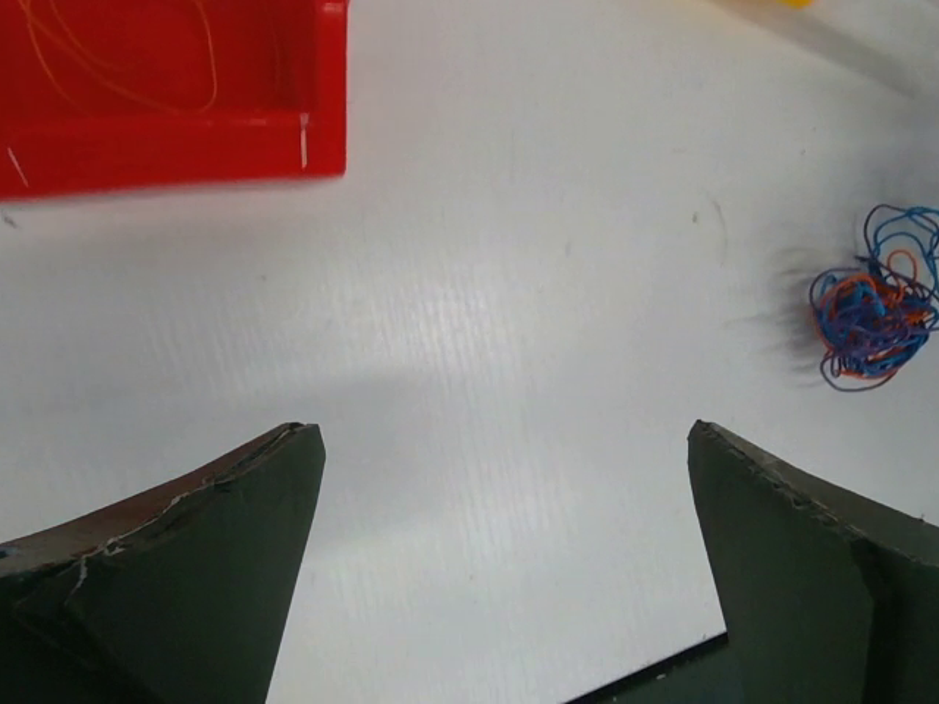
The separation between the fingertips and the red bin at column 87, row 96 measures 21 centimeters.
